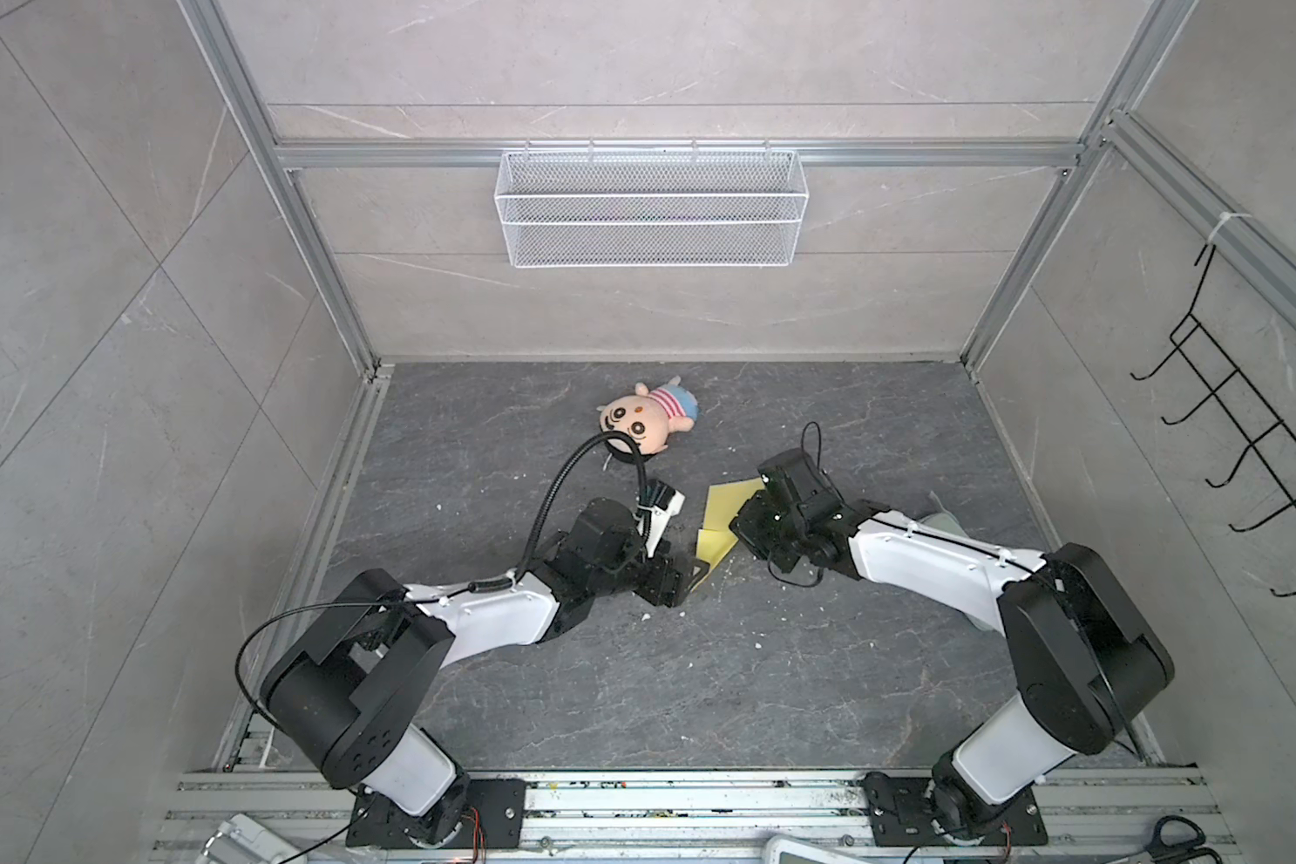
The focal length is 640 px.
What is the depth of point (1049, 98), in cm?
90.4
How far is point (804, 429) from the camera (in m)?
1.132
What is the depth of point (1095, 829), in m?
0.751
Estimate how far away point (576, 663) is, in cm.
86.2
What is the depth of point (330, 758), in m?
0.432
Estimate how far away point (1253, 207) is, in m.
0.719
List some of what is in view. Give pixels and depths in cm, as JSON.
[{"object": "black handled scissors", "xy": [1176, 844], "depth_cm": 73.0}, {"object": "white wire mesh basket", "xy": [710, 218], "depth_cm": 95.9}]
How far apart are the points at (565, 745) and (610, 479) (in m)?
0.403
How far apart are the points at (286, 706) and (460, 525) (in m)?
0.548
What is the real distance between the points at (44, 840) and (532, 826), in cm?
46.4
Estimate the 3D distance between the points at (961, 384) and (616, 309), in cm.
67.5
